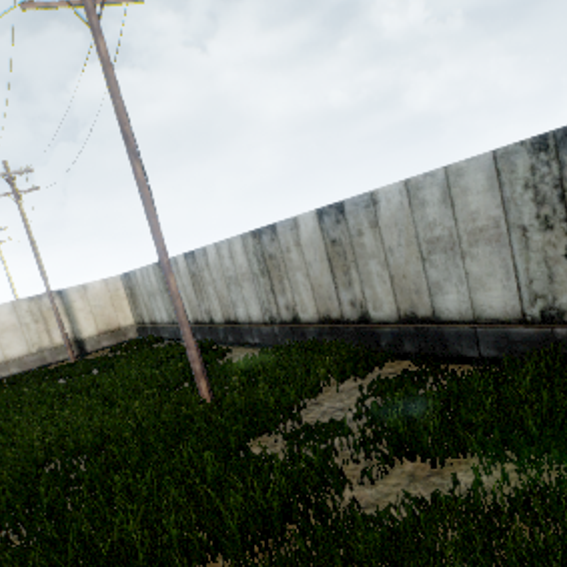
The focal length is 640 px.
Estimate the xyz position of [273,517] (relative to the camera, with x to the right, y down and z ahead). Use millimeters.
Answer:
(-107, 2570, 6723)

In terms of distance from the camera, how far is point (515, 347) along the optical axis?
11211 millimetres

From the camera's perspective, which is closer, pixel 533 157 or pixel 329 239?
pixel 533 157

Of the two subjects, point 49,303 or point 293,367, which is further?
point 49,303

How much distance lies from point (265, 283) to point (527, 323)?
10.3 metres

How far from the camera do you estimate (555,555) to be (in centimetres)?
494

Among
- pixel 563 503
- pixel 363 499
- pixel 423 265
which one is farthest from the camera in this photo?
pixel 423 265

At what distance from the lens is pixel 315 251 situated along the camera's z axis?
1681 centimetres

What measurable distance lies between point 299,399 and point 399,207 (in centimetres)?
443

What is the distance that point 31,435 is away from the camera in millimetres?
14992

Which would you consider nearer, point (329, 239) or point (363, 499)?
point (363, 499)

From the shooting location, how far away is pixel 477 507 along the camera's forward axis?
626 centimetres

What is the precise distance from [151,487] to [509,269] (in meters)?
6.92

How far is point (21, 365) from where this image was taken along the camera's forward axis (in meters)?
34.4

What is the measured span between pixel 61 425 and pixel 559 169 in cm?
1160

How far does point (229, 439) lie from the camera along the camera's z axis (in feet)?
34.8

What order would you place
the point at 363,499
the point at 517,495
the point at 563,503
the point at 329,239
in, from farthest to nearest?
the point at 329,239 > the point at 363,499 > the point at 517,495 > the point at 563,503

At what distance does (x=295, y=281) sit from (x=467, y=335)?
22.4ft

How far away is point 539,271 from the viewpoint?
1043 centimetres

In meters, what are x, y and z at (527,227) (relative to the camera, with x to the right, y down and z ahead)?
(3.99, -0.87, 10.48)

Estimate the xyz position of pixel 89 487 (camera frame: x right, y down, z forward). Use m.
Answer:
(-3.18, 3.37, 10.29)

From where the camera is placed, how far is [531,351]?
10888mm

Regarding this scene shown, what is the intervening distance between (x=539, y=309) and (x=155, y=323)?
2505 centimetres
